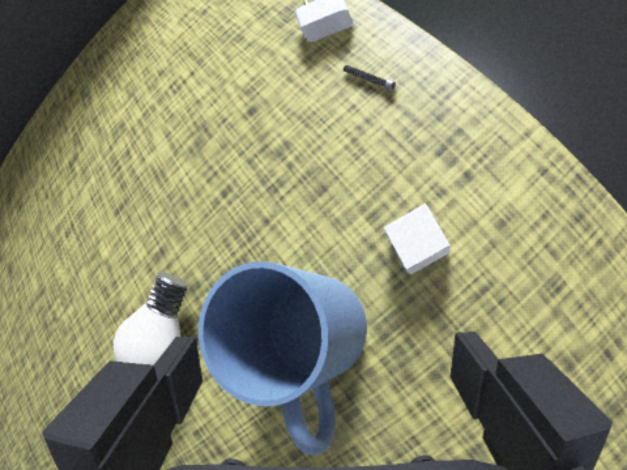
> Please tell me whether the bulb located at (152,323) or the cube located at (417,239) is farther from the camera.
The bulb.
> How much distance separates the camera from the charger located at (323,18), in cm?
Around 27.4 cm.
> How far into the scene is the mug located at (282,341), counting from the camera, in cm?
Around 25.7 cm.
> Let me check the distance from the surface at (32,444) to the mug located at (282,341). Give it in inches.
Around 15.1 in.
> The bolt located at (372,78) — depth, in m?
Around 0.266 m.
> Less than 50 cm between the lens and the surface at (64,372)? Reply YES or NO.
YES.
